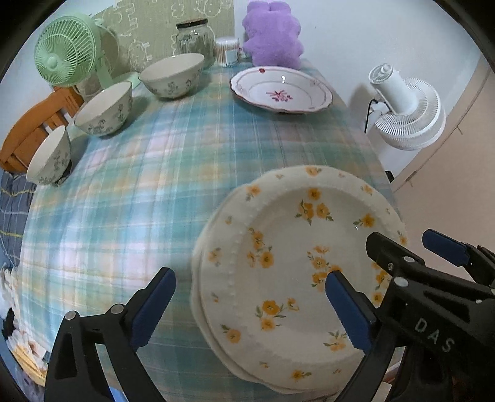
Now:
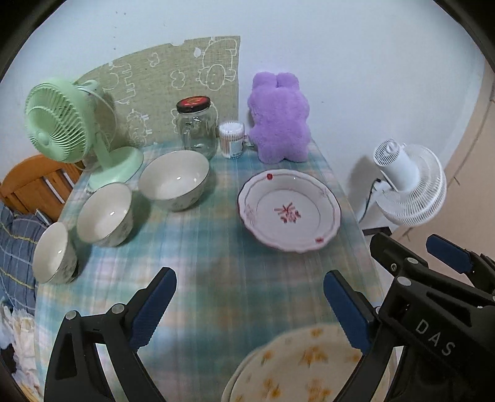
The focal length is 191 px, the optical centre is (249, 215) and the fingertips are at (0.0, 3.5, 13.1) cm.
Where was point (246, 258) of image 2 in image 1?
[236, 123]
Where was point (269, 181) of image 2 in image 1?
[261, 73]
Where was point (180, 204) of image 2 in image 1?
[175, 84]
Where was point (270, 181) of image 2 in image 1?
[262, 74]
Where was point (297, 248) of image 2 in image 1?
[287, 109]
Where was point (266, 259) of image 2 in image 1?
[256, 124]
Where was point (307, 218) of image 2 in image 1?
[298, 100]
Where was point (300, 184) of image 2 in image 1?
[292, 77]
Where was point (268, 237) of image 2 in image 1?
[258, 102]
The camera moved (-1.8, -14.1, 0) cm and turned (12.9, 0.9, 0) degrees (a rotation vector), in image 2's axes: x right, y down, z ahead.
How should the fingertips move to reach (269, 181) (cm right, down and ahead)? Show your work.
Match in image 1: (261, 73)
Lens distortion: too large to triangulate
Depth ≈ 35.4 cm
Right of the camera ≈ 3.7 cm
Down from the camera ≈ -6.6 cm
From the fingertips = (right, down, depth) - fingertips = (3.7, -6.6, 35.4) - (0.0, 3.5, 13.1) = (3.7, -10.1, 22.3) cm
Between the fingers? no
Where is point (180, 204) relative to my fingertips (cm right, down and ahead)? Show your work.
Match in image 1: (175, 84)
Lens distortion: too large to triangulate
Depth ≈ 28.5 cm
Right of the camera ≈ -10.9 cm
Down from the camera ≈ -1.8 cm
From the fingertips = (right, down, depth) - fingertips = (-10.9, -1.8, 28.5) - (0.0, 3.5, 13.1) = (-10.9, -5.3, 15.4) cm
Between the fingers? no
